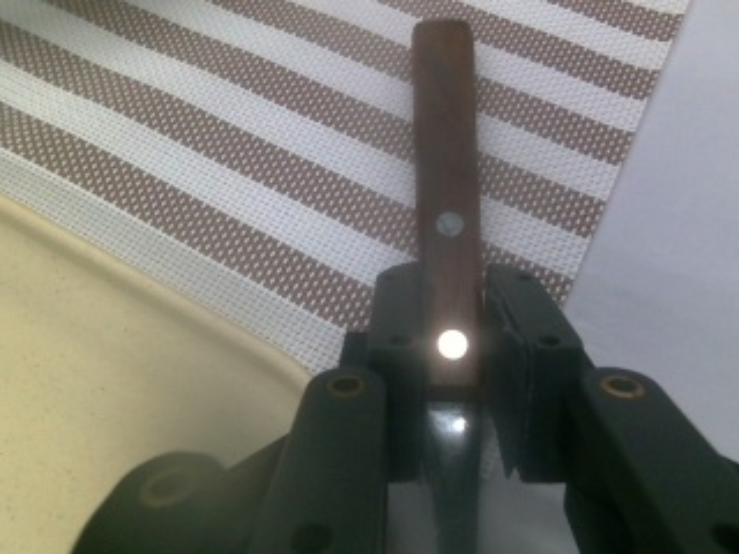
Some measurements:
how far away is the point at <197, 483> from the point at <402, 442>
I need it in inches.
1.2 inches
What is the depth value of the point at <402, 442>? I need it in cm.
7.5 centimetres
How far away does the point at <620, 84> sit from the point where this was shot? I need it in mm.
128 millimetres
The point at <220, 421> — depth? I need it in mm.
105 millimetres
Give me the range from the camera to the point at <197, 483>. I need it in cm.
5.8 centimetres
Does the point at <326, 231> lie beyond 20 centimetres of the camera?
no
